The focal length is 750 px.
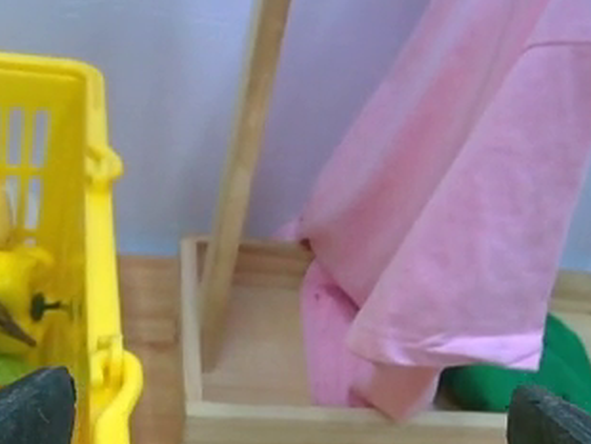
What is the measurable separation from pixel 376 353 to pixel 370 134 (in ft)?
0.864

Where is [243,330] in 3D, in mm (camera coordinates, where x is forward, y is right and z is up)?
(680, -48, -100)

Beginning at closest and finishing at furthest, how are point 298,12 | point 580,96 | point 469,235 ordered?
1. point 580,96
2. point 469,235
3. point 298,12

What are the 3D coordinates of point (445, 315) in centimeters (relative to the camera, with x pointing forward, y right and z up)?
(39.8, 8.0, -5.0)

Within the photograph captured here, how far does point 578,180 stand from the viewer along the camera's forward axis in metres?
0.360

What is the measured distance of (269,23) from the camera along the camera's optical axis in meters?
0.478

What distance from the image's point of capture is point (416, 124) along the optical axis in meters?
0.558

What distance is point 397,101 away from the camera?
58.9cm

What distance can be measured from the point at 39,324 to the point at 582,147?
365mm

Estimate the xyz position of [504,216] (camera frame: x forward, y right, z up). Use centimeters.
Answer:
(37.2, 10.3, 0.2)

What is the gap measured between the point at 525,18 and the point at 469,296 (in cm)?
14.0

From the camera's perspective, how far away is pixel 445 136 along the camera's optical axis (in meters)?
0.530

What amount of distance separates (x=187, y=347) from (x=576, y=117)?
34.4 centimetres

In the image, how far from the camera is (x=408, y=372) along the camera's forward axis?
1.659 ft

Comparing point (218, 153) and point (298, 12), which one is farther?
point (218, 153)

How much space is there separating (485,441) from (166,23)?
0.440 meters

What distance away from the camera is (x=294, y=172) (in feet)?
2.482

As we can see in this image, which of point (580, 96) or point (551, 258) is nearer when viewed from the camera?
point (580, 96)

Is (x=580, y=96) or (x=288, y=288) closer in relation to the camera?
(x=580, y=96)

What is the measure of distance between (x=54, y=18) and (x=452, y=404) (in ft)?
1.551

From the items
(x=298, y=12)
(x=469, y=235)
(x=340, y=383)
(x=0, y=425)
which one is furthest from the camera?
(x=298, y=12)

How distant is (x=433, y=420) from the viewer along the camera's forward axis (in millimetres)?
562

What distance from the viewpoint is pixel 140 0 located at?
2.120ft
